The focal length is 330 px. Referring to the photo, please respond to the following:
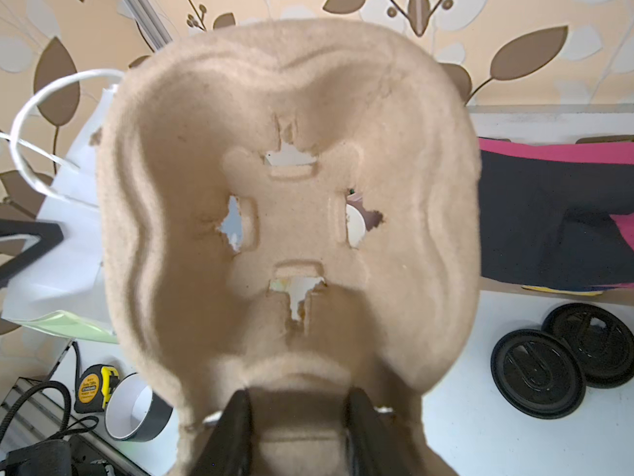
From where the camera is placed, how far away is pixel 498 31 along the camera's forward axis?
529 mm

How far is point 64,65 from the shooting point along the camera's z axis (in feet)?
1.97

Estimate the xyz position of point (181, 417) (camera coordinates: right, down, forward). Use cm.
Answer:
(-4.1, 5.1, 10.0)

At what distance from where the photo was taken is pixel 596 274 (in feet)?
1.27

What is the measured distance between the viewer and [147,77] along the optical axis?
8.3cm

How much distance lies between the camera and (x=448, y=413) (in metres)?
0.42

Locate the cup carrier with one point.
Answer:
(291, 219)

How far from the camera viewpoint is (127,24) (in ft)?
2.29

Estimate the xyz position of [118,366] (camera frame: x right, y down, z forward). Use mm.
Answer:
(-358, 216, 582)

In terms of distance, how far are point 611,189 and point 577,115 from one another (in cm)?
21.3

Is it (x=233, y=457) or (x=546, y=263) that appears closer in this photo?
(x=233, y=457)

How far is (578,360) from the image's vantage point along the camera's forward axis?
1.265 feet

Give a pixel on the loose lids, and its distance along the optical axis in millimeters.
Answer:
(537, 378), 387 millimeters

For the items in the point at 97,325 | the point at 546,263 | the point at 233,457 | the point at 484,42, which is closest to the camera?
the point at 233,457

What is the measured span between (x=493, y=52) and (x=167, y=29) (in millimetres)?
704

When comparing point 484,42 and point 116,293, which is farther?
point 484,42

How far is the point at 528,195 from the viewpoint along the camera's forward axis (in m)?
0.45

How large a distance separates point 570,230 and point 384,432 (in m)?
0.44

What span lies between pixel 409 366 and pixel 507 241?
0.39 m
